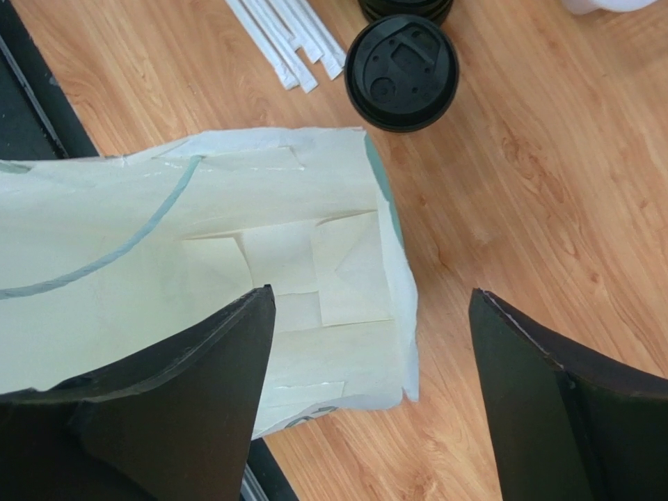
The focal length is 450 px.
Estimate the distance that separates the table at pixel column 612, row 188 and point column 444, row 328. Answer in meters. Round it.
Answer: 0.21m
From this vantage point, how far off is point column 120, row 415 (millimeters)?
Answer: 63mm
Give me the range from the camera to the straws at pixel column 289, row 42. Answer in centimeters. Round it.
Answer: 44cm
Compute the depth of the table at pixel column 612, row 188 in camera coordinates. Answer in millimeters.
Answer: 408mm
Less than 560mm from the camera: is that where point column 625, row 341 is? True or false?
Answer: true
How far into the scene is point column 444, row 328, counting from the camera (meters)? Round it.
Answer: 0.44m
